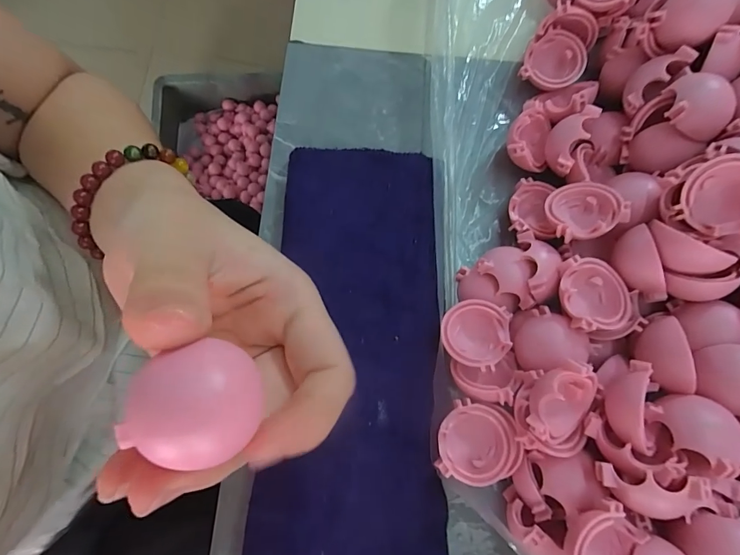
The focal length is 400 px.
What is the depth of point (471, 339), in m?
0.17
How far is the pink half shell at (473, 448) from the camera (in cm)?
16.2
